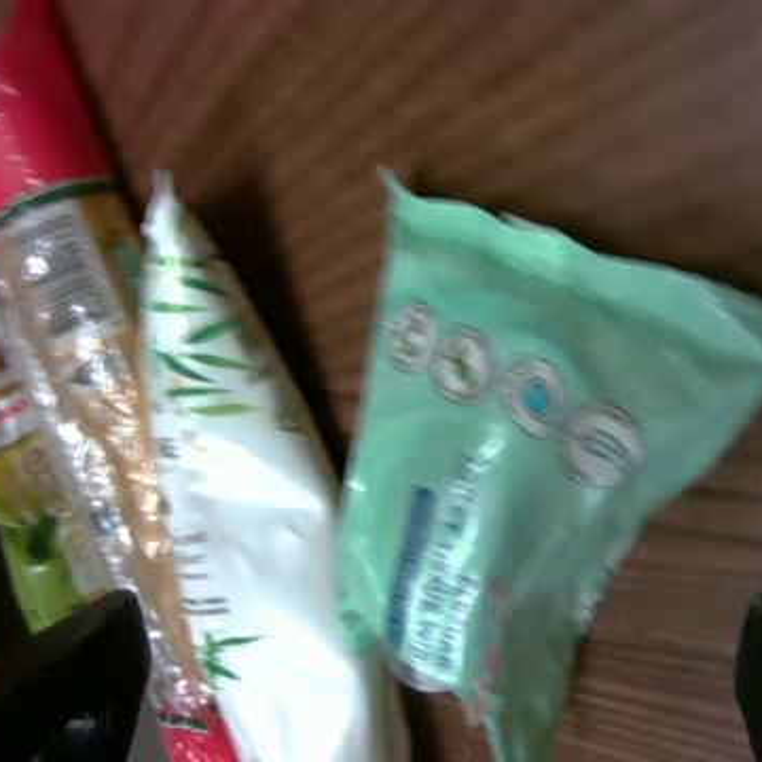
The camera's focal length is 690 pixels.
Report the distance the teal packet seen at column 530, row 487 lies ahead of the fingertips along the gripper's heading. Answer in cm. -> Roughly 3.3 cm ahead of the tips.
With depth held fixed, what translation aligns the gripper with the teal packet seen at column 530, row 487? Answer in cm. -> Shift 1.7 cm to the right and 0.2 cm up.
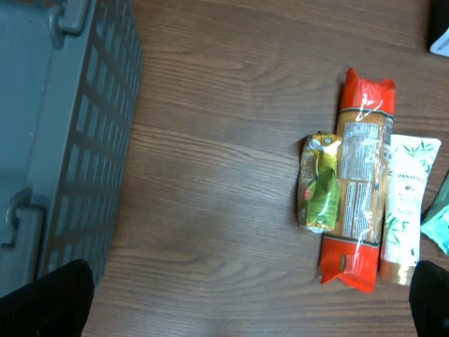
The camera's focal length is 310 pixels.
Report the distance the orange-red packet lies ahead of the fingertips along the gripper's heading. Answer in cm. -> Roughly 27.4 cm ahead of the tips.
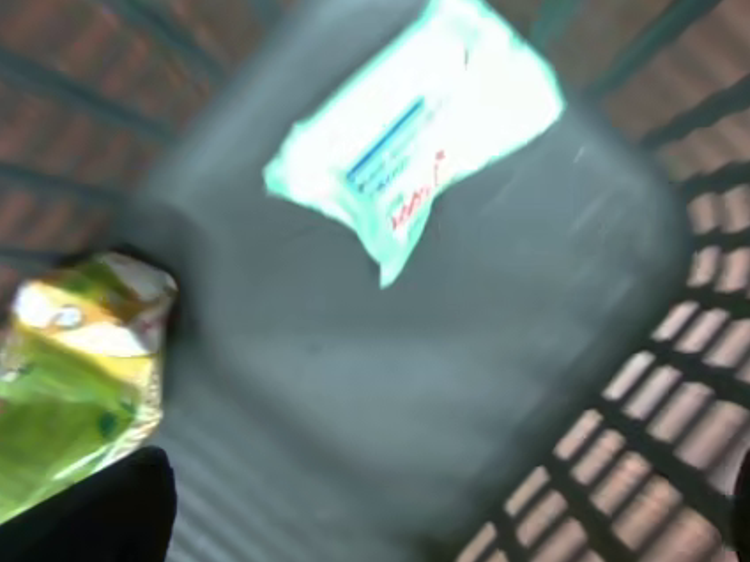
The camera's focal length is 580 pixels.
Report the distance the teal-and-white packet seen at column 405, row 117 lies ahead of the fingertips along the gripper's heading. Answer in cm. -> Roughly 19.4 cm ahead of the tips.
